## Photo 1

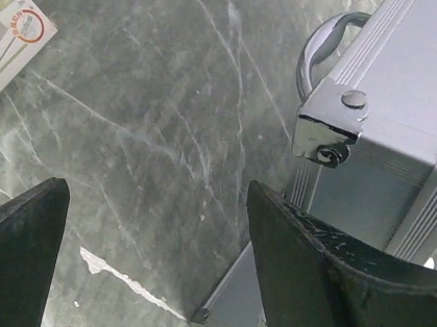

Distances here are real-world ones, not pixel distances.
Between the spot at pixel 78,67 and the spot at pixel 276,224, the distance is 19.0 centimetres.
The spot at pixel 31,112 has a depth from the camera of 23.5 centimetres.
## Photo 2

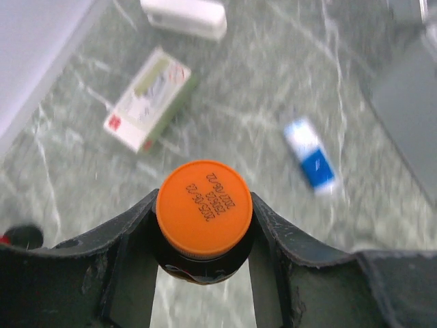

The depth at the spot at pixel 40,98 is 36.2 centimetres.
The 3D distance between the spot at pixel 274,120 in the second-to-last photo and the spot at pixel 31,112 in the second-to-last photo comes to 21.7 centimetres.
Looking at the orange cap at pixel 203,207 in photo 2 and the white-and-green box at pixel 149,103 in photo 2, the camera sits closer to the orange cap.
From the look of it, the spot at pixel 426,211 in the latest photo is 28.7 centimetres from the camera.
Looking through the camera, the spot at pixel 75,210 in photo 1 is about 25.0 centimetres away.
